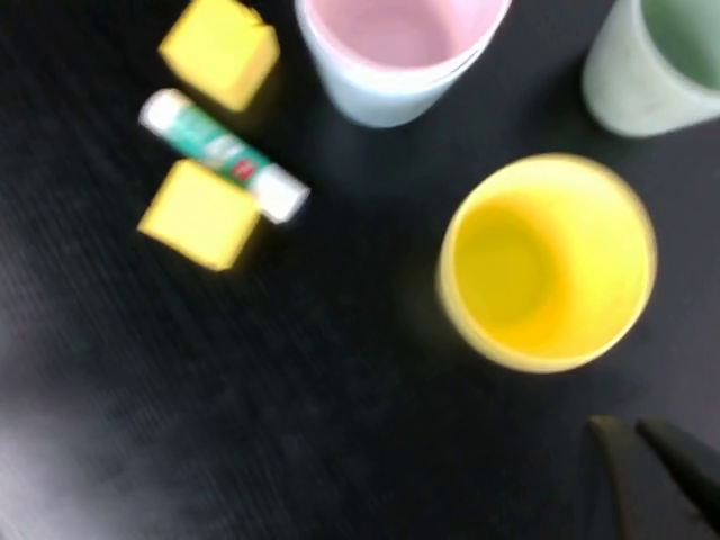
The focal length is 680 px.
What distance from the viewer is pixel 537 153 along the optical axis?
35.8 centimetres

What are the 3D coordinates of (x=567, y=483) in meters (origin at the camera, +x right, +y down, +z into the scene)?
(0.111, 0.106, 0.351)

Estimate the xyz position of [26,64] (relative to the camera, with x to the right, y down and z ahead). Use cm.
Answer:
(-16.5, -10.9, 34.9)

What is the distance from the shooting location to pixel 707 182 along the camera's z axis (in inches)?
14.31

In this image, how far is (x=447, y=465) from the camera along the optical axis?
0.347 metres

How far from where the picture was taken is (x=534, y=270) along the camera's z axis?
345mm

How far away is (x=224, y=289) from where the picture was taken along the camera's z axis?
0.345 metres

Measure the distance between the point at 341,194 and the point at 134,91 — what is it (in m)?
0.117

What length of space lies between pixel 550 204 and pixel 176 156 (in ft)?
0.608

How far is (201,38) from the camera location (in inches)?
12.31

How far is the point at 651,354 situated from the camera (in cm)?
35.8

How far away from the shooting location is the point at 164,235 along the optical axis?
0.311 m

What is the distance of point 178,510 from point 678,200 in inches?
11.95

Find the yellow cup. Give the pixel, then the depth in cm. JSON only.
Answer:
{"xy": [548, 260], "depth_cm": 34.2}

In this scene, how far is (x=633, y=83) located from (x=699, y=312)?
5.30 inches
